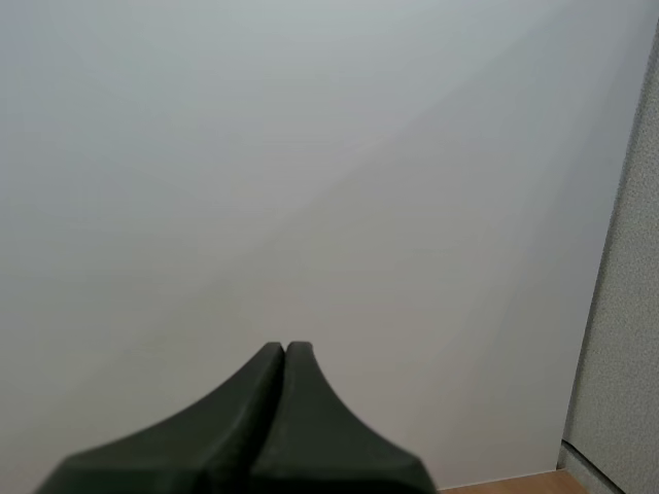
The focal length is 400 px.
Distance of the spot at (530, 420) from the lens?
Somewhere near 51.3 centimetres.
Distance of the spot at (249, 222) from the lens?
Somewhere near 37.9 centimetres.
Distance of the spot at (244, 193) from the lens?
Somewhere near 37.0 centimetres.
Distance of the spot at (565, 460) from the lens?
Somewhere near 52.8 centimetres.
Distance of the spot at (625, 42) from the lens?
Somewhere near 39.0 centimetres.
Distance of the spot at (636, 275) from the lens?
Somewhere near 42.0 centimetres.
